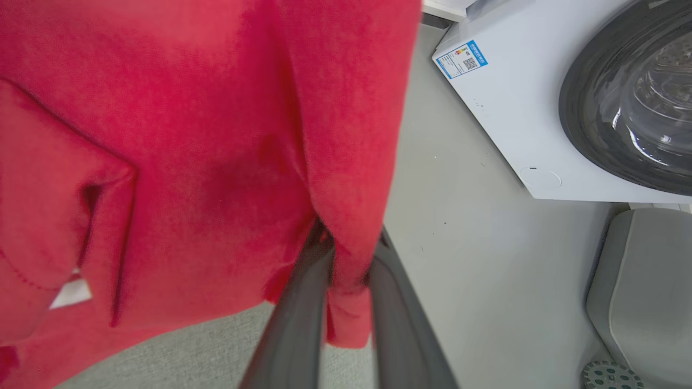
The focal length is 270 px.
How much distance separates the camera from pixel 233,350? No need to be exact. 14 cm.
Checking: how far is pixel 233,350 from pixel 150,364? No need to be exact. 4 cm.
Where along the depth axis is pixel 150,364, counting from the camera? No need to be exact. 12 cm.
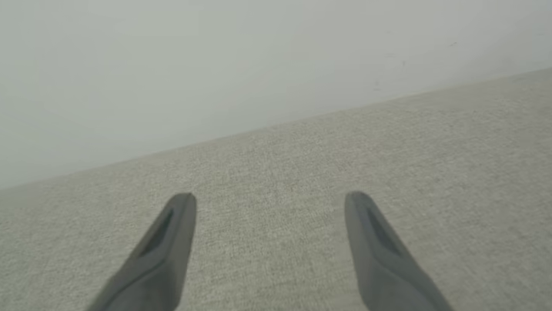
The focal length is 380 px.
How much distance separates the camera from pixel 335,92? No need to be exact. 52 cm.
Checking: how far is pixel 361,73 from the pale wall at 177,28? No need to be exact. 24 cm.
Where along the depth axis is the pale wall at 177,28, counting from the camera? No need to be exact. 45 cm.
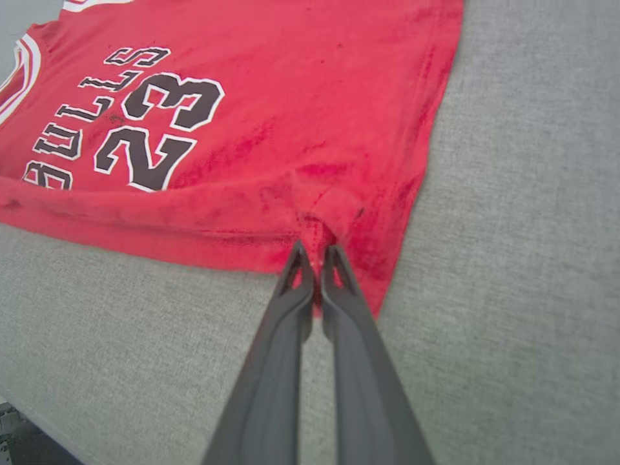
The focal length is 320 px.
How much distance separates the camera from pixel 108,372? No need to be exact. 18 cm.
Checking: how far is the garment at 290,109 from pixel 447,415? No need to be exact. 18 cm.
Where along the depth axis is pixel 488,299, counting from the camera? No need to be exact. 14 cm.
